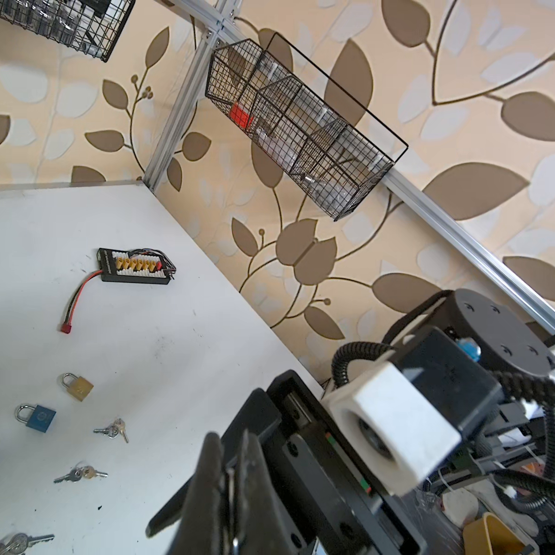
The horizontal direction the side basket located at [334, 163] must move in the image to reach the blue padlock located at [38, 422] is left.
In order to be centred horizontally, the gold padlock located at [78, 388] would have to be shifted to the right.
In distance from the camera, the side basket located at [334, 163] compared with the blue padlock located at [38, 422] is farther.
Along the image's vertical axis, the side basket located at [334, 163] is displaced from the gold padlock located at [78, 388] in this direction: up.
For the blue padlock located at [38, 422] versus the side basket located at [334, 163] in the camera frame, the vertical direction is down.
